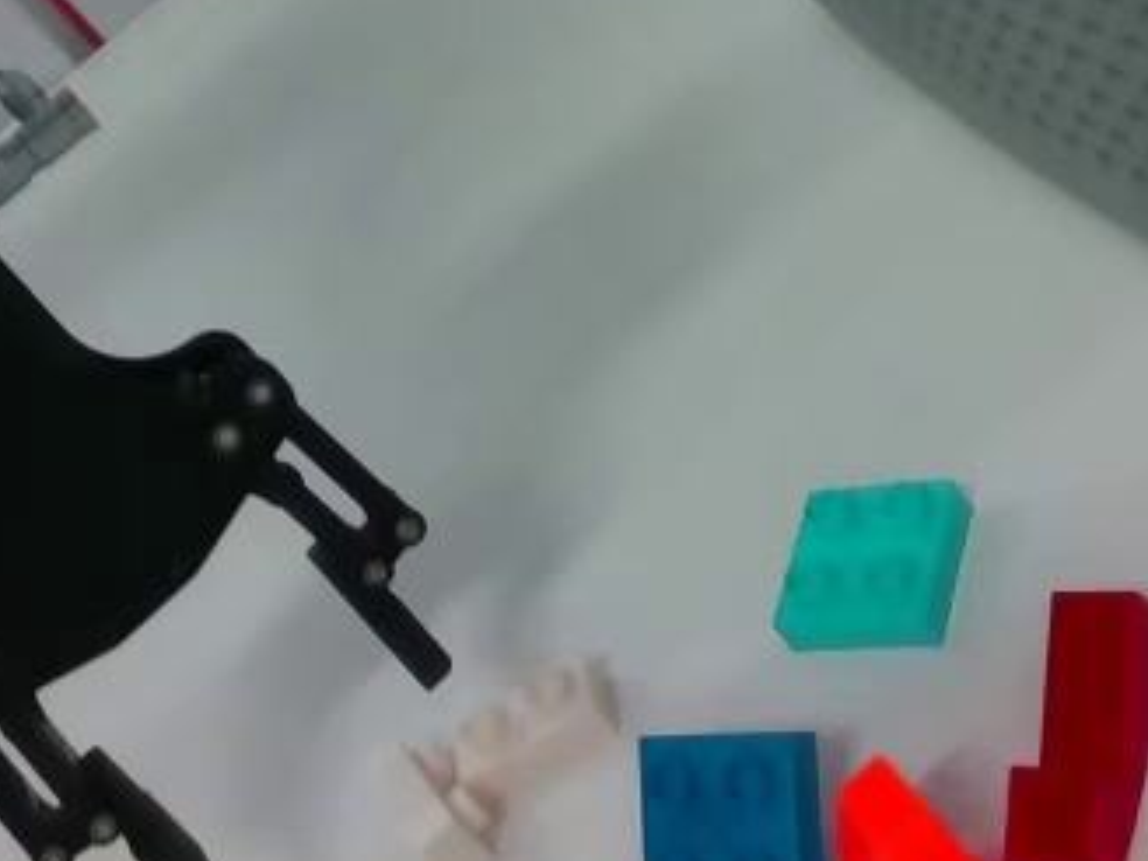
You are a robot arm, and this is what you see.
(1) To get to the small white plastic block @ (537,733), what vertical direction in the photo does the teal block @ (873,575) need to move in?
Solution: Down
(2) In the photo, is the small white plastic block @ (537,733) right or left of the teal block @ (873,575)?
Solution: Left
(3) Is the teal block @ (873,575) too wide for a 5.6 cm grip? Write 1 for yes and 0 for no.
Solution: 0
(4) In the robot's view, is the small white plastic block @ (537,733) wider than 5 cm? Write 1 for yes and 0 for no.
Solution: 0
